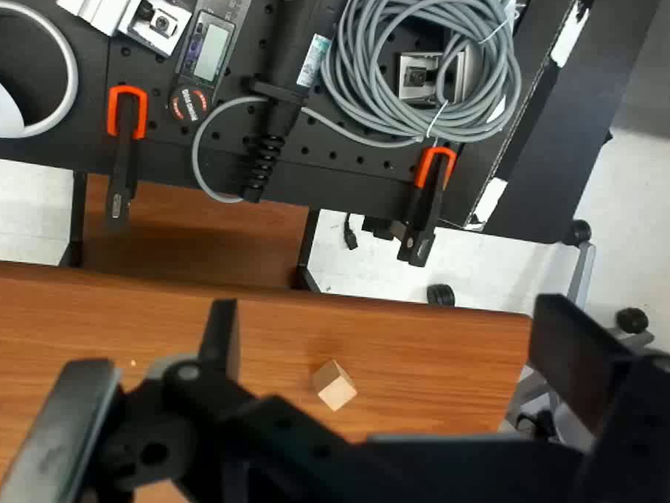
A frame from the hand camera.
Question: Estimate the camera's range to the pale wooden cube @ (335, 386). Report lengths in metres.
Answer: 0.512

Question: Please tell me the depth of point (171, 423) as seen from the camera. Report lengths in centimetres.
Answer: 10.8

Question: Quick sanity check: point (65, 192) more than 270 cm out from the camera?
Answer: No

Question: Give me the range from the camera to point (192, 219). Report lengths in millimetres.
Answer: 933

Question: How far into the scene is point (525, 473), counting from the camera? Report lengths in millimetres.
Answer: 91

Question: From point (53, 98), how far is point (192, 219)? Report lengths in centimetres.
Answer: 53.8

